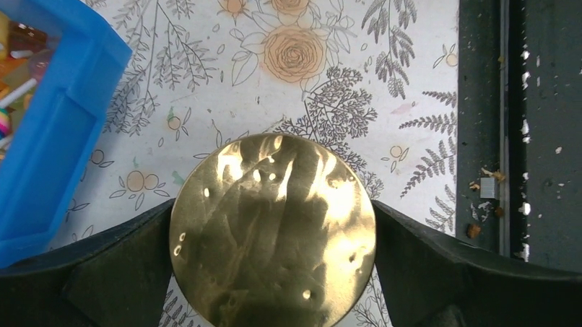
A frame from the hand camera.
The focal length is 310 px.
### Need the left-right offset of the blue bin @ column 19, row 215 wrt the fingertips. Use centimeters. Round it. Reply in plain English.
To be in line with the blue bin, the fingertips should slide 12 cm left.

